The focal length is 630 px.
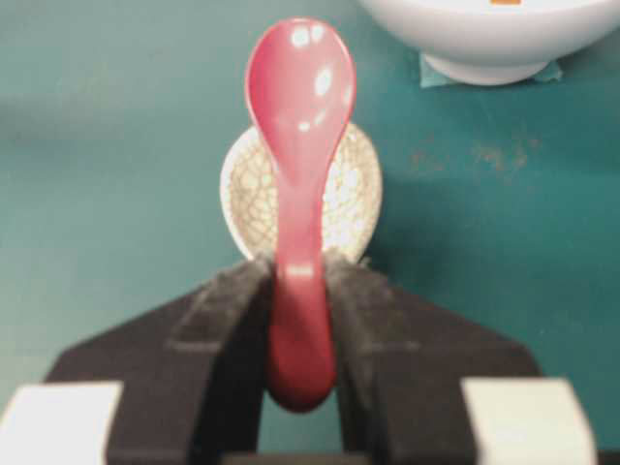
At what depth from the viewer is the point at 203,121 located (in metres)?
0.326

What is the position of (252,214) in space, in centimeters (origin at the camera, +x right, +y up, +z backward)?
(-2.2, 1.1, -25.9)

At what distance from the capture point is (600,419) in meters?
0.212

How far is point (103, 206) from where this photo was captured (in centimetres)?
29.9

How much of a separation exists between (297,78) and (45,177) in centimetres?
19.1

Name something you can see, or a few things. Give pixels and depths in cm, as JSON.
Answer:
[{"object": "glossy pink-red soup spoon", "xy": [298, 145], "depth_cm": 17.0}]

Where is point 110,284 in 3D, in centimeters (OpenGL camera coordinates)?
(-8.4, -1.8, -27.0)

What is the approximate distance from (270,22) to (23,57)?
151 millimetres

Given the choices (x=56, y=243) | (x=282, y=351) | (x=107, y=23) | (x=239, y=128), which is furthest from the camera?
(x=107, y=23)

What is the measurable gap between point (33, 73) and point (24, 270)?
0.481 feet

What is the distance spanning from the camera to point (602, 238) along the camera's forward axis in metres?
0.255

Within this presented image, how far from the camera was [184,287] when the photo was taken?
265mm

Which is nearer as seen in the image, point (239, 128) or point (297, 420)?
point (297, 420)

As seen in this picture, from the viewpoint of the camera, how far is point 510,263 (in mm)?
253

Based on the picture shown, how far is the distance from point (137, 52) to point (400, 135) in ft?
0.554

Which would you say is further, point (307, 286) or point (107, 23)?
point (107, 23)

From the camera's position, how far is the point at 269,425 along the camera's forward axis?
22.6cm

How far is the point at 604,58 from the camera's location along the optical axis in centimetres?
31.9
